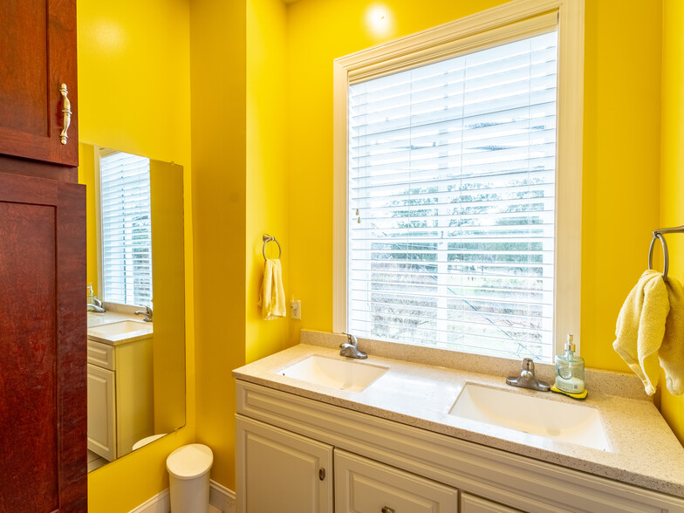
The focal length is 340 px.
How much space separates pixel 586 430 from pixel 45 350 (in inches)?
66.1

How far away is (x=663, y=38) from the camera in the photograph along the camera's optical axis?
125cm

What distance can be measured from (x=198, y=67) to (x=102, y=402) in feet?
5.99

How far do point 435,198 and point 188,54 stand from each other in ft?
5.43

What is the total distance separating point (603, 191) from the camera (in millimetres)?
1355

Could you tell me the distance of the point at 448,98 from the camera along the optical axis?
1652mm

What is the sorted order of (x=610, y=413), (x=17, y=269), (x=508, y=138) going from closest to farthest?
(x=17, y=269)
(x=610, y=413)
(x=508, y=138)

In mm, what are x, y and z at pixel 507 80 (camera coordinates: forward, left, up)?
(1532, -731, 781)

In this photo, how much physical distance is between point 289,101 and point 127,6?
898mm

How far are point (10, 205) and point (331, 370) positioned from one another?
4.73ft

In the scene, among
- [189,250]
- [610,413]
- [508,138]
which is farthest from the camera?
[189,250]

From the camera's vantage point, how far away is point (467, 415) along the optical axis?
138 cm

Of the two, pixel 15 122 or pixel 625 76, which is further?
pixel 625 76

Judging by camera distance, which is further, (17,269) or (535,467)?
(535,467)

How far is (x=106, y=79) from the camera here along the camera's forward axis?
5.06 ft

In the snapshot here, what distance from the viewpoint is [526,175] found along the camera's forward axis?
59.1 inches

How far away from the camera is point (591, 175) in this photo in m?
1.37

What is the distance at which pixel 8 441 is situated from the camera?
73 centimetres

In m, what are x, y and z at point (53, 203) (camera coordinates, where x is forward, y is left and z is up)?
(0.79, 0.70, 0.13)

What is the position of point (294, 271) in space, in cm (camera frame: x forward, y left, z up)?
(207, 30, -9)

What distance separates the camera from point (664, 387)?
1.24 metres

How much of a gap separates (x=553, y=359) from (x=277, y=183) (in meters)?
1.62

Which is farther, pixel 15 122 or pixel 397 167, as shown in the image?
pixel 397 167
